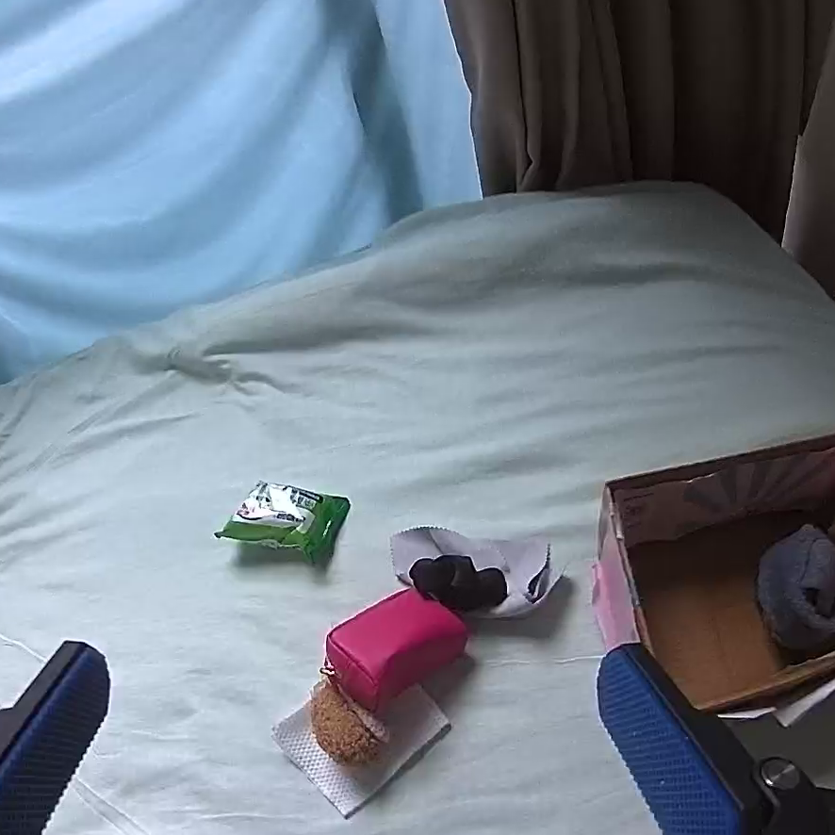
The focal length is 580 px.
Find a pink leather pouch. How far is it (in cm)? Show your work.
Location: (383, 649)
Edges: (337, 681), (447, 607)
Size in the image = √((447 - 337)² + (681 - 607)²) = 133 px
Actual size ≈ 10.0 cm
Distance = focal length × actual size / size in the image = 580 × 10.0 / 133 = 43.6 cm
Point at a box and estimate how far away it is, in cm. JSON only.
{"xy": [686, 535], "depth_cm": 42.6}
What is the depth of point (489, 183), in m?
0.751
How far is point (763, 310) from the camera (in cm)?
52.1
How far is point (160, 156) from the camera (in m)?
0.801
